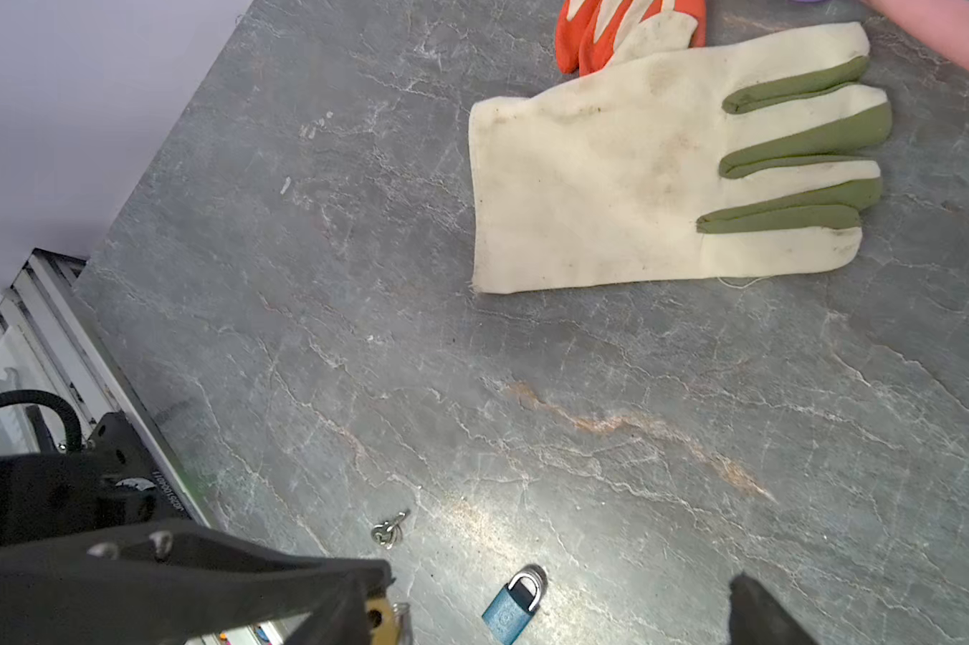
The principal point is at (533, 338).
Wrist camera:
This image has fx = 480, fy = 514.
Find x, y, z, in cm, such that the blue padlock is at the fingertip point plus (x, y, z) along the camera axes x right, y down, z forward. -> (-2.0, 11.0, 20.5)
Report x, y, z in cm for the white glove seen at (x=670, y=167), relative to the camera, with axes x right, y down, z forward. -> (7.9, -9.9, 30.9)
